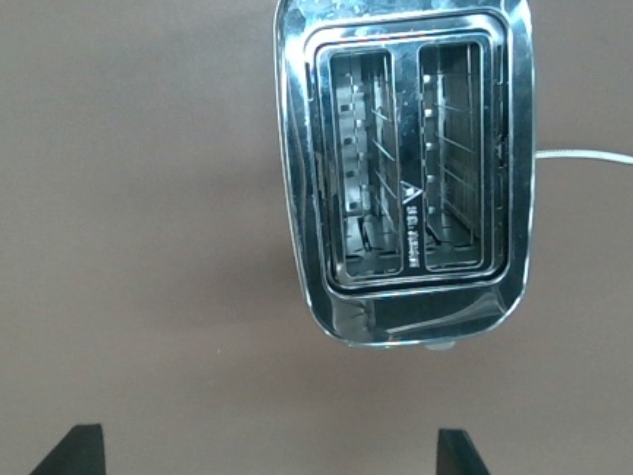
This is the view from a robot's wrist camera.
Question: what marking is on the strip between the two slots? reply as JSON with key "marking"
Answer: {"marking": "triangle warning symbol with lettering"}

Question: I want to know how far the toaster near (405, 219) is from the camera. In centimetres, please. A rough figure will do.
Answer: 36

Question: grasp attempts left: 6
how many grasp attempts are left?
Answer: 6 attempts

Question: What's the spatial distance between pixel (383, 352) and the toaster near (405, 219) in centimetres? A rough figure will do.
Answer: 26

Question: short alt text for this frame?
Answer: Top view of a two-slot toaster

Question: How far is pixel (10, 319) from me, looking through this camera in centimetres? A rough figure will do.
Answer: 57

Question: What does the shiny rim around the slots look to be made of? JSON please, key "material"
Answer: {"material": "polished metal"}

